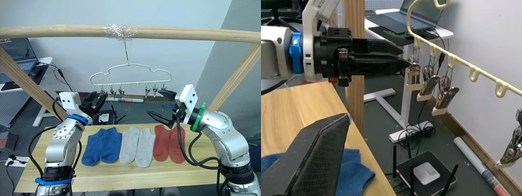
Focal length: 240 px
larger camera distance the black router at (426, 174) or the spot at pixel (326, 122) = The black router at (426, 174).
larger camera distance the spot at pixel (311, 1) or the spot at pixel (450, 94) = The spot at pixel (450, 94).
larger camera distance the spot at pixel (262, 133) or the spot at pixel (292, 68) = The spot at pixel (262, 133).
measured distance the spot at pixel (309, 120) to the black router at (426, 174) = 701 millimeters.
range to the spot at pixel (362, 1) = 527 millimeters.
